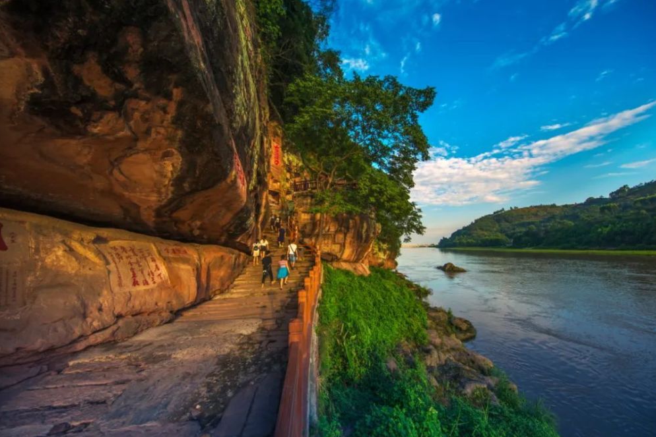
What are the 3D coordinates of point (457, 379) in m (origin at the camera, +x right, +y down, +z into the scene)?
(3.99, 4.99, 7.34)

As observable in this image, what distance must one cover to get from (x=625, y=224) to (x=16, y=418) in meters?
71.5

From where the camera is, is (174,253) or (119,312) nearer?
(119,312)

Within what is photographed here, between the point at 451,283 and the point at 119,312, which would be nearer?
the point at 119,312

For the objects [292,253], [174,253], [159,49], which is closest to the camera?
[159,49]

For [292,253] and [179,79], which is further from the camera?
[292,253]

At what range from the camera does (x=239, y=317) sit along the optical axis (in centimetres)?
627

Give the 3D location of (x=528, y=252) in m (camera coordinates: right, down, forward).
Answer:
(46.39, 7.94, 54.81)

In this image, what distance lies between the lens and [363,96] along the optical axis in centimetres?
1084

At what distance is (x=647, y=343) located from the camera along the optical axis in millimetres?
10776

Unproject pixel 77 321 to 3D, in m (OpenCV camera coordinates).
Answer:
(-4.31, 1.77, 4.11)

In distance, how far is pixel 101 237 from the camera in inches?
198

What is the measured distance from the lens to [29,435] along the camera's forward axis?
263 cm

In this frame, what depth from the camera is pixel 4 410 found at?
291cm

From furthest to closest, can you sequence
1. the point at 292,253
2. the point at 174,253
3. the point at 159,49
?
the point at 292,253, the point at 174,253, the point at 159,49

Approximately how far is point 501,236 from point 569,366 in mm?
82233

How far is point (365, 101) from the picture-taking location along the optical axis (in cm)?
1068

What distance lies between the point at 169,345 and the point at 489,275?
35.2 m

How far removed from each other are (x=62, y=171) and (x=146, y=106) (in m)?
1.89

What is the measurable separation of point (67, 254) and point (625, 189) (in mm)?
127138

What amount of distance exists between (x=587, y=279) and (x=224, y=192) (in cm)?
3402

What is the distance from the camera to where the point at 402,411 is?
3800mm

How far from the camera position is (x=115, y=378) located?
362 centimetres
